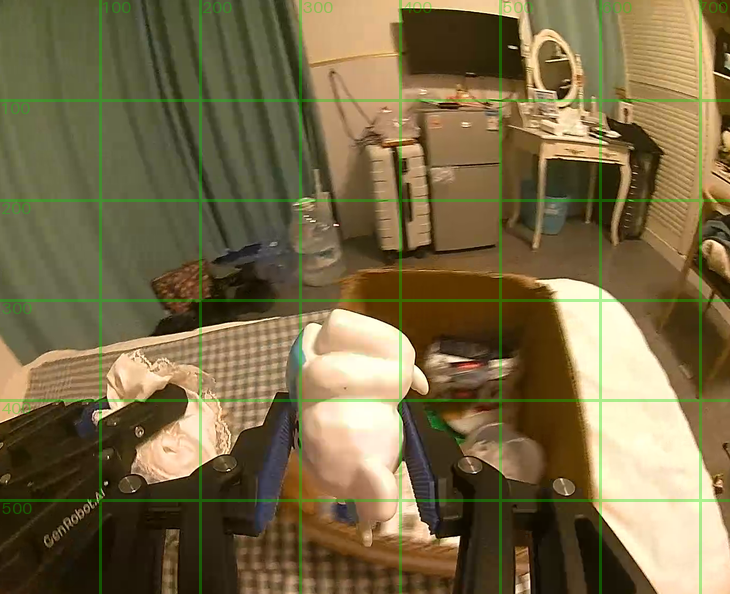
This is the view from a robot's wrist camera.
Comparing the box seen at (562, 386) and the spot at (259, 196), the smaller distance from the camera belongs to the box seen at (562, 386).
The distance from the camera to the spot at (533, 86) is 143.1cm.
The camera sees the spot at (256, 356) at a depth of 48.1cm.
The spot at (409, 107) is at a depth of 162.2cm.
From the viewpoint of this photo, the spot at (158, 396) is 13.1cm away.
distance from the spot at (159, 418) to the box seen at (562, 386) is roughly 29.8cm
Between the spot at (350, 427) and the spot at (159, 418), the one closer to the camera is the spot at (350, 427).
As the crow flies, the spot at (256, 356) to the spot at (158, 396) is 35.9cm.
